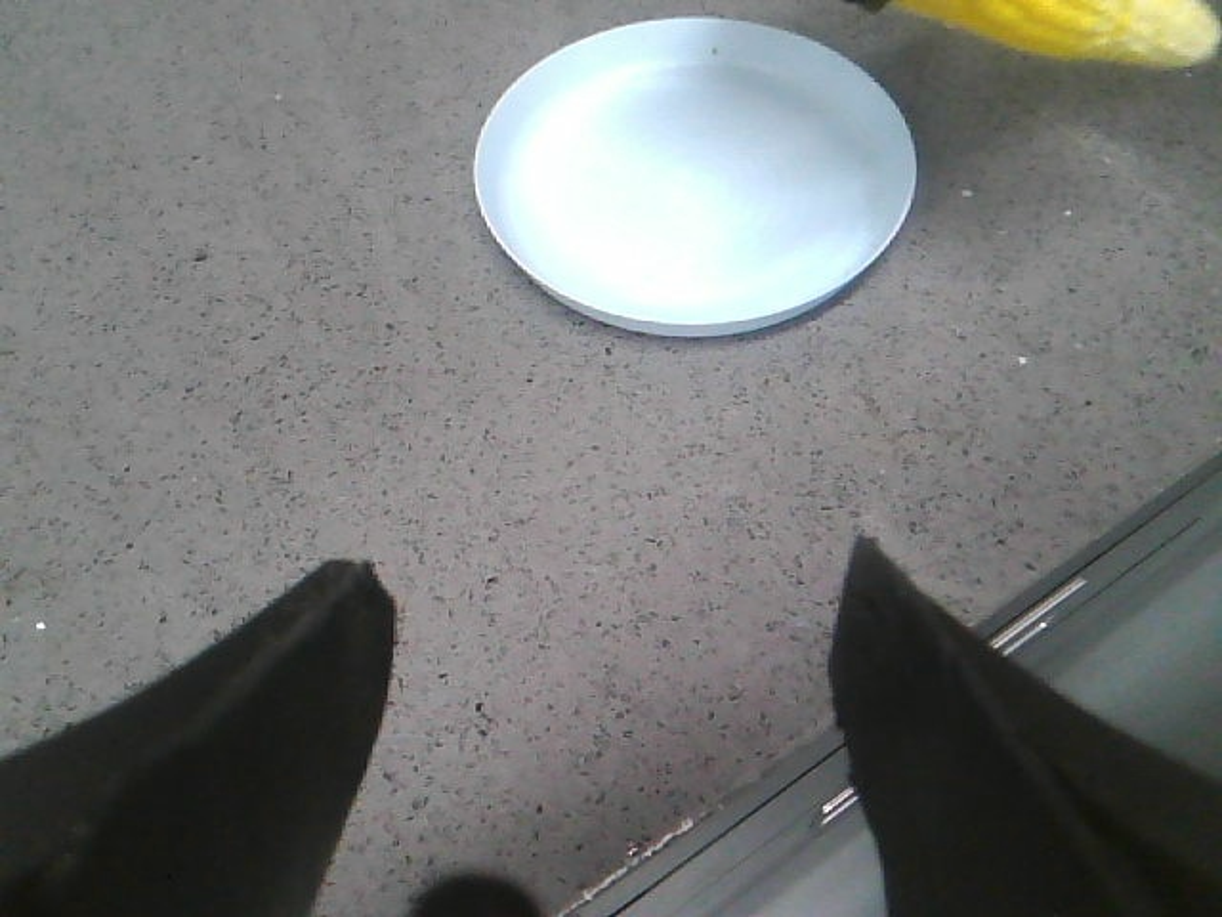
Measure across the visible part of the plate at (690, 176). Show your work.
Actual size ≈ 18.0 cm
Edge pixels: (476, 176), (915, 176)
Size in pixels = 915 − 476 = 439 px
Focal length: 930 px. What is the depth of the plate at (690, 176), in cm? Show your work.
Distance from the camera = focal length × actual size / size in pixels = 930 × 18.0 / 439 = 38.1 cm
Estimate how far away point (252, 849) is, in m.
0.084
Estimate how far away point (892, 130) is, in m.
0.399
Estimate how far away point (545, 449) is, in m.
0.340
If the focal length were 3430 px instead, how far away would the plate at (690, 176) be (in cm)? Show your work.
Distance from the camera = focal length × actual size / size in pixels = 3430 × 18.0 / 439 = 140.6 cm
